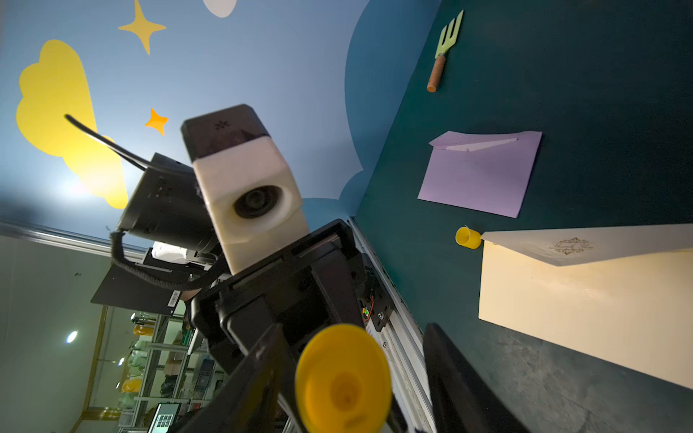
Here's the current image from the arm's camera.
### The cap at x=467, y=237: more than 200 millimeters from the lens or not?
yep

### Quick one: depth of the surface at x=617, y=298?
about 212 millimeters

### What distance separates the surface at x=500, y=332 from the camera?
about 292 millimeters

